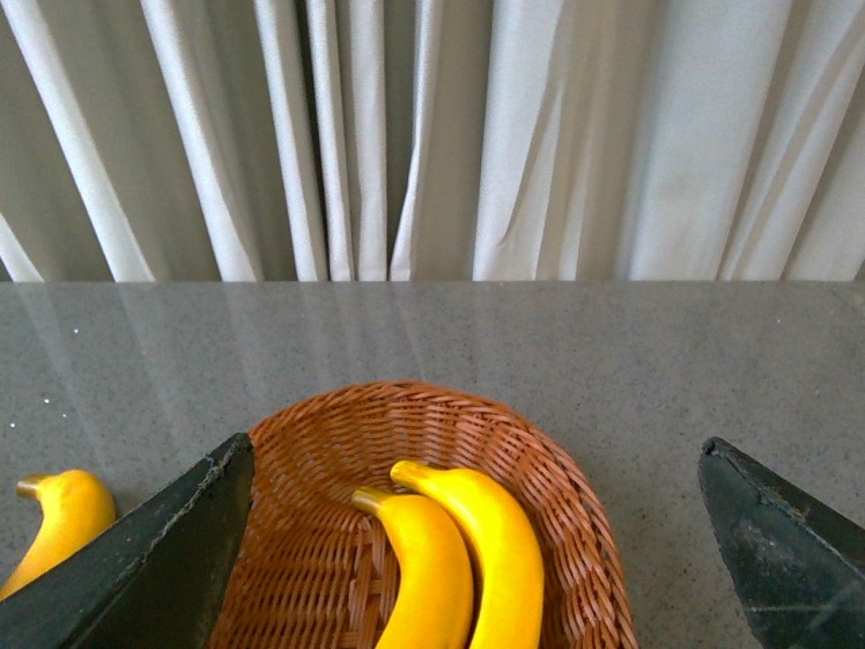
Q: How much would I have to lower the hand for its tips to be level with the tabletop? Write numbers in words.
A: twenty-three centimetres
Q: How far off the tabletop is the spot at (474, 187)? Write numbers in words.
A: eleven centimetres
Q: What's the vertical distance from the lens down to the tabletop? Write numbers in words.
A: thirty centimetres
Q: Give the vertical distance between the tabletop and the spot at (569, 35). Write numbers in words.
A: twenty-six centimetres
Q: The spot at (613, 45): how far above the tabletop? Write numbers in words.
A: twenty-five centimetres
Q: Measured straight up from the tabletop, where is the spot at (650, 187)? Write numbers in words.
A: twelve centimetres
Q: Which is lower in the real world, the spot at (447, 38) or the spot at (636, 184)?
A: the spot at (636, 184)
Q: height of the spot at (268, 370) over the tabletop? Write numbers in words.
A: zero centimetres
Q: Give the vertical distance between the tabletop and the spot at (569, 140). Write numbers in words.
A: seventeen centimetres
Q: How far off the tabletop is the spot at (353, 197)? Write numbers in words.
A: ten centimetres
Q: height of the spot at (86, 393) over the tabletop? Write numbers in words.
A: zero centimetres
